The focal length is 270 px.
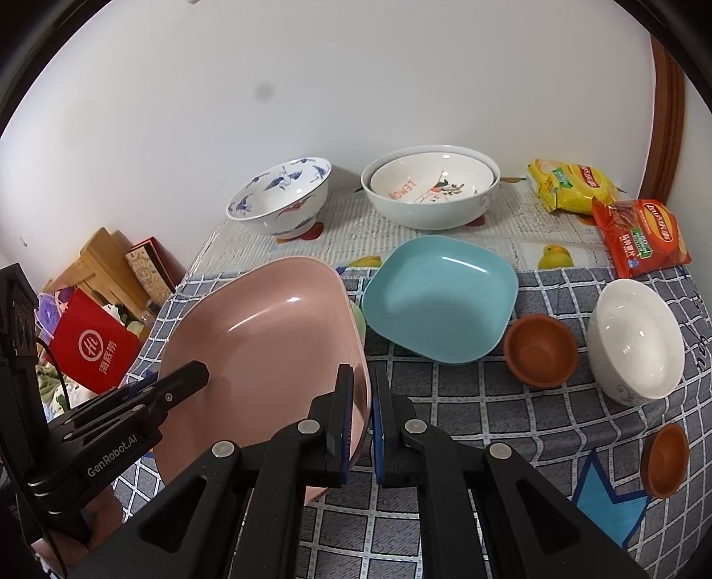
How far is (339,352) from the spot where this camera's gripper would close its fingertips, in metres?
0.02

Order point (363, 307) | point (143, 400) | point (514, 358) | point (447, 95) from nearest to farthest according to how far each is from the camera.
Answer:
point (143, 400)
point (514, 358)
point (363, 307)
point (447, 95)

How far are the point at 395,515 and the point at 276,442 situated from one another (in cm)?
16.9

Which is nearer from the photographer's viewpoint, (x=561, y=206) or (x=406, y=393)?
(x=406, y=393)

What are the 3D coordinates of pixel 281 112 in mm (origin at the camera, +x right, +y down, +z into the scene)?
(-140, -333, 379)

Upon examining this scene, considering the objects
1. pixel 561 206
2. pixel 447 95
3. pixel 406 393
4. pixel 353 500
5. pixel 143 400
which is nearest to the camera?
pixel 143 400

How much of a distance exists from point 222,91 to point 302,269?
1.511 feet

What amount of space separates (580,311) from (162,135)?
788 millimetres

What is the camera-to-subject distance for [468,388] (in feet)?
0.73

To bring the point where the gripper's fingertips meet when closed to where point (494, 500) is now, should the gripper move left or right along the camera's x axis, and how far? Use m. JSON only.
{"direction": "right", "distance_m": 0.032}

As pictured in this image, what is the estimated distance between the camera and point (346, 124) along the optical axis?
393 mm

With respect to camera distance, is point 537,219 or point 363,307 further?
point 537,219

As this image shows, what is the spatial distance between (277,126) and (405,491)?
21.56 inches

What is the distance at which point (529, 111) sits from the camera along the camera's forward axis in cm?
31.3

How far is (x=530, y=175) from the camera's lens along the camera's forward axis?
0.36 meters

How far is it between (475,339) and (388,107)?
37.8cm

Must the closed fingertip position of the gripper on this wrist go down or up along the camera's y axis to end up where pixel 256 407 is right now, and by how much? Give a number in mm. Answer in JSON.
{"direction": "down", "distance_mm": 23}

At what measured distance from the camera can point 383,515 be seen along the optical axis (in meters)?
0.17

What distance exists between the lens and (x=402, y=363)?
249mm

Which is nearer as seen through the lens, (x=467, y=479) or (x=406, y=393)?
(x=467, y=479)

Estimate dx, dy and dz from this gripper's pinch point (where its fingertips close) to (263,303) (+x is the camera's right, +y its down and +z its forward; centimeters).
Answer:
(-6.6, -3.7, 4.3)

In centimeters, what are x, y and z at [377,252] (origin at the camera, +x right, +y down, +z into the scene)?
(2.0, -6.7, 35.5)

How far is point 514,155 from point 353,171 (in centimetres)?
30.1

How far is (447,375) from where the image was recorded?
233mm

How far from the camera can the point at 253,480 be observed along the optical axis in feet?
0.20

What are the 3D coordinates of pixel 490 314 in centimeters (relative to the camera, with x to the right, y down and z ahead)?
(12.7, 1.1, 25.1)

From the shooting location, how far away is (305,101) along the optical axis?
362mm
